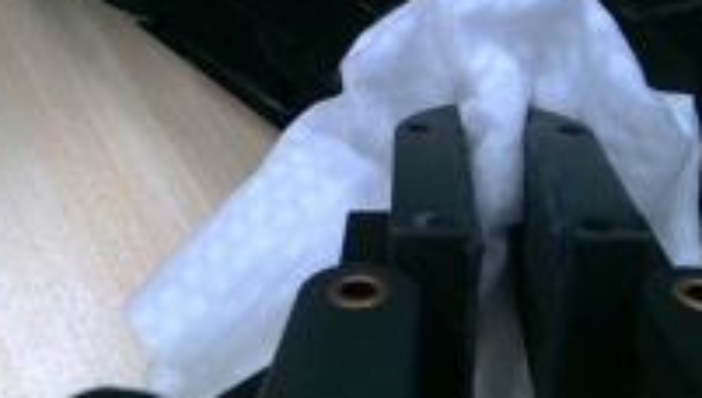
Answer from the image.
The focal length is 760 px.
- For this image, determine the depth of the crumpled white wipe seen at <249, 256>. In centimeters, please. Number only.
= 9.0
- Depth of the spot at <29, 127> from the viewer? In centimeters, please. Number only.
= 15.4
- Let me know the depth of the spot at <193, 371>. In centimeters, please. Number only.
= 9.0
